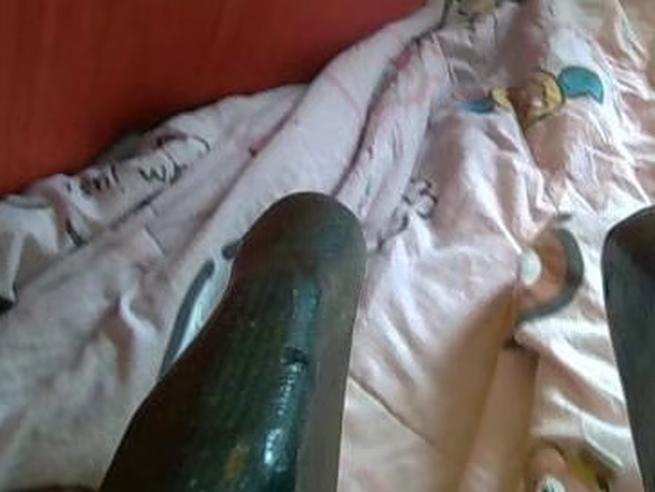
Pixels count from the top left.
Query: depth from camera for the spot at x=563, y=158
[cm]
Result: approx. 57.9 centimeters
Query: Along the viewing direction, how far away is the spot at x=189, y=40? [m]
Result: approx. 0.448 meters
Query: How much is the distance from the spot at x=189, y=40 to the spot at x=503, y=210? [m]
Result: approx. 0.250 meters
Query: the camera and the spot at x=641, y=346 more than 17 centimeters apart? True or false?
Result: false
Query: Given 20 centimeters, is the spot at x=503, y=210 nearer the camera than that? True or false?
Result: false
